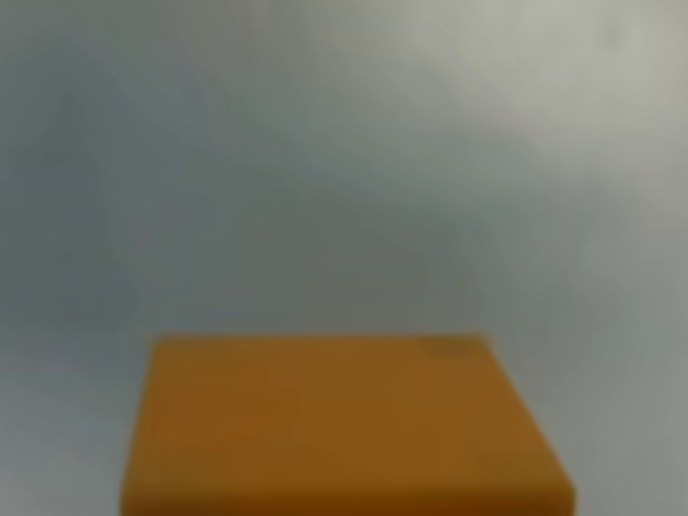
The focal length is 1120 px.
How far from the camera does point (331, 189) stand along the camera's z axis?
178 millimetres

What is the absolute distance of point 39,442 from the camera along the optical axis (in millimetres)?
193

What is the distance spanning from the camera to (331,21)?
0.170 meters

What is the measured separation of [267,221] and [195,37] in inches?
1.20

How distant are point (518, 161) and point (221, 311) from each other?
0.054 m

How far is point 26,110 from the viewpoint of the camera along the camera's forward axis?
0.174m

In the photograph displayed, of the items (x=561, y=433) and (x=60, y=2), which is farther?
(x=561, y=433)

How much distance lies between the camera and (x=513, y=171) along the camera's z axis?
0.582ft

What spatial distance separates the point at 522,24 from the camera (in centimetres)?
17.0

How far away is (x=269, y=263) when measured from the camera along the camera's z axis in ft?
0.599

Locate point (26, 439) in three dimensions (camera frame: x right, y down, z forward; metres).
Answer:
(-0.055, 0.032, 0.193)

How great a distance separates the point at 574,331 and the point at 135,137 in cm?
7.7

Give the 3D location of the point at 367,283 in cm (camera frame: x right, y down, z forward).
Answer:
(0.4, 0.4, 18.3)

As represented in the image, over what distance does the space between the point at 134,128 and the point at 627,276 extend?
0.082 meters

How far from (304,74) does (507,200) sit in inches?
1.48

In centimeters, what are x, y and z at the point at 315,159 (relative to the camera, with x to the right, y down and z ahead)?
(-0.5, -1.5, 17.7)

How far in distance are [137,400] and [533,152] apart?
78 mm

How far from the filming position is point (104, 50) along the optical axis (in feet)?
0.563

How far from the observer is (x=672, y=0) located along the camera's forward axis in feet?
0.556
